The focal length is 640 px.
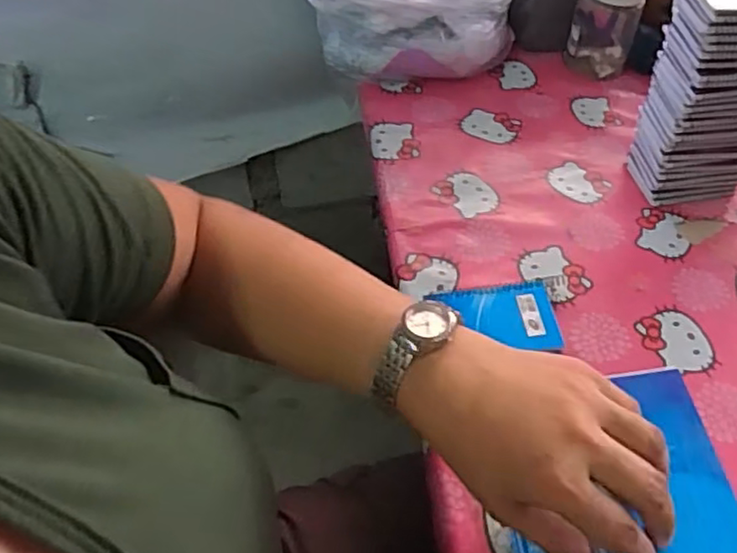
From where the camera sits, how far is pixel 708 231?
754 millimetres

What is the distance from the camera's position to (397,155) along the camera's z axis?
0.861 m

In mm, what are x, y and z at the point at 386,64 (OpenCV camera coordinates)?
(28, -320, 931)

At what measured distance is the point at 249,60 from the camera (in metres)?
1.081

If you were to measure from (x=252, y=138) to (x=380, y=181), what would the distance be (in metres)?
0.430

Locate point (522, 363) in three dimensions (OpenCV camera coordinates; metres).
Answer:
(0.082, 0.045, 0.334)

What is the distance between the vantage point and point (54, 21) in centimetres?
100.6

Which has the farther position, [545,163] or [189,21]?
[189,21]

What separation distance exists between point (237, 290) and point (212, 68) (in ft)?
2.600

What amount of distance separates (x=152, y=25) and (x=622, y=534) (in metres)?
1.012

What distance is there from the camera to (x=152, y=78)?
109.0 centimetres

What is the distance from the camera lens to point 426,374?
13.03 inches

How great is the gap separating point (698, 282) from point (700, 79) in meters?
0.241

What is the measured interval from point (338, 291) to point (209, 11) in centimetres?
79.8

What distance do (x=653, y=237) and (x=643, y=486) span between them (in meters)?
0.533

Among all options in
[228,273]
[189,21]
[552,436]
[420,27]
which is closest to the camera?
[552,436]

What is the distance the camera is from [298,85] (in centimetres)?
111.0

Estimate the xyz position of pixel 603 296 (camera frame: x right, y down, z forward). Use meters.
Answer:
(0.271, 0.023, 0.708)

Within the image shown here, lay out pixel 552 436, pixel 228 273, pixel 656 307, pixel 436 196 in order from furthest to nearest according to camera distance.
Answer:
pixel 436 196, pixel 656 307, pixel 228 273, pixel 552 436

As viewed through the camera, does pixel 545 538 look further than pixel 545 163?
No

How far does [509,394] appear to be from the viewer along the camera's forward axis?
12.37 inches

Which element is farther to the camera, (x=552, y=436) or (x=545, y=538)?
(x=545, y=538)

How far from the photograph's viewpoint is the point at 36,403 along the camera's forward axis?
264 millimetres
